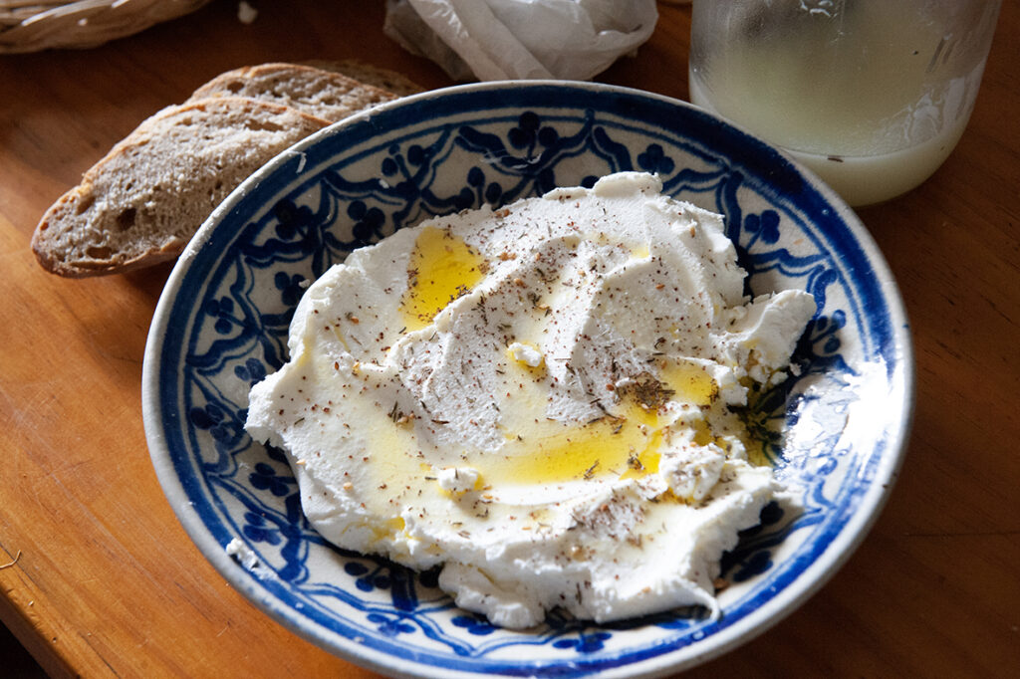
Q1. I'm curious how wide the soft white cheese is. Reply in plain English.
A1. Best guess: 155 mm.

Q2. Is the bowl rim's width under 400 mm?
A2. Yep.

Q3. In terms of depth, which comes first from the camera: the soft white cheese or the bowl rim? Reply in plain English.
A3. the bowl rim

